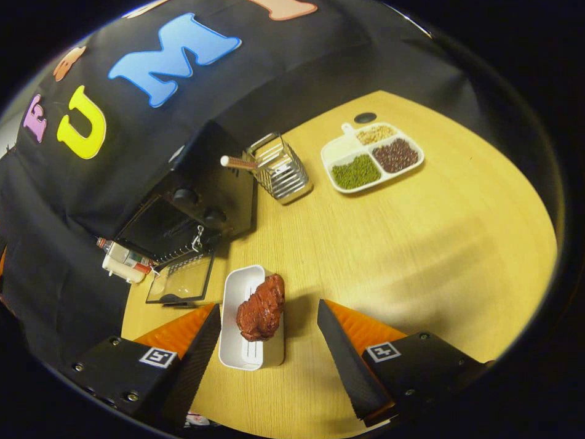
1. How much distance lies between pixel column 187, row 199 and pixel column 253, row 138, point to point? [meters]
0.343 m
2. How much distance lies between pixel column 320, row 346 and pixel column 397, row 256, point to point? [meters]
0.136 m
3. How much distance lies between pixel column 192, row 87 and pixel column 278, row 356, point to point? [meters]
0.656 m
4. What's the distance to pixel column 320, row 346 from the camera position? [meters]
0.170 m
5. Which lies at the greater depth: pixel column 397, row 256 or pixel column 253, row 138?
pixel column 253, row 138
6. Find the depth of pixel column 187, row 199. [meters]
0.255 m
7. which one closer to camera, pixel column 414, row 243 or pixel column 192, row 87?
pixel column 414, row 243
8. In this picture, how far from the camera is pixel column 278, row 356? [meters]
0.169 m
